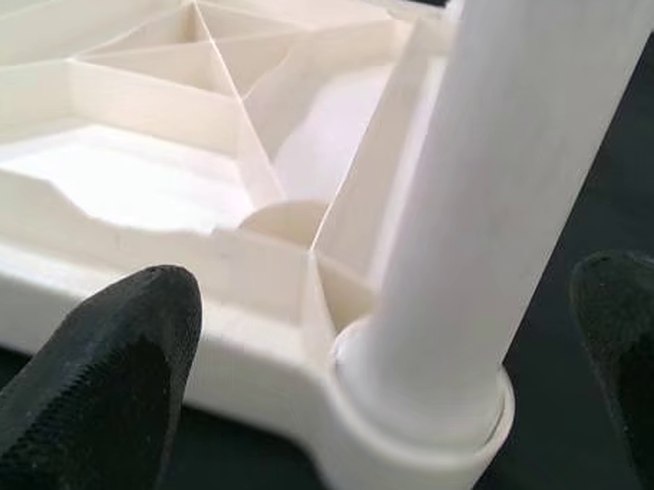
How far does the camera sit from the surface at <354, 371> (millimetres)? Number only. 157
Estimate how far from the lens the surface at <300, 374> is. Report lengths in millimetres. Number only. 163
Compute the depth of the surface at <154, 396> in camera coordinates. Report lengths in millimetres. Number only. 79
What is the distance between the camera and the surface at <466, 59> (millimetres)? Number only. 108
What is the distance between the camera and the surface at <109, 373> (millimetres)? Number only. 69
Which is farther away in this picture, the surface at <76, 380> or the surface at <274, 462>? surface at <274, 462>
